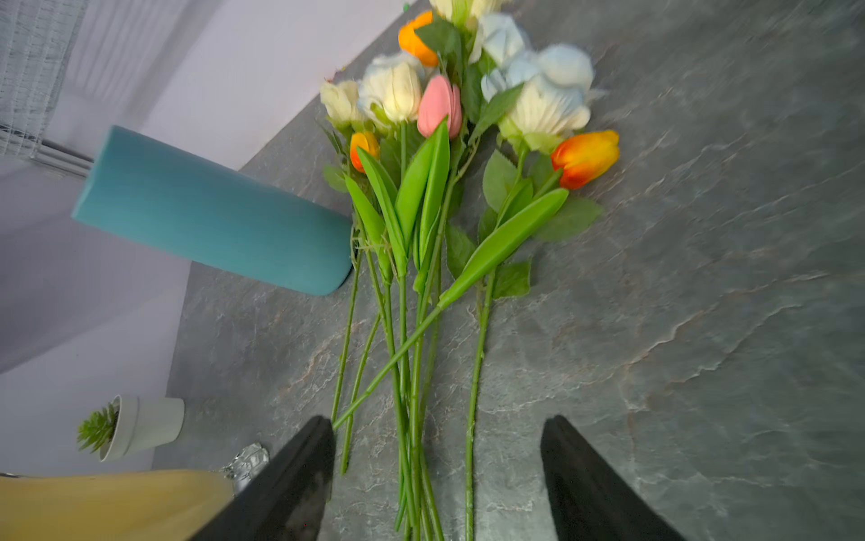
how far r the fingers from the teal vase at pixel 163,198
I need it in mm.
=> 258
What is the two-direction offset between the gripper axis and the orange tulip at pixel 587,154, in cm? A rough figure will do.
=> right: 10, up: 6
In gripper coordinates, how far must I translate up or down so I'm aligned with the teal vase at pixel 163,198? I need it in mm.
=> up: 28
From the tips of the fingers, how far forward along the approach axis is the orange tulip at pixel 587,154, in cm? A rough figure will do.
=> 15
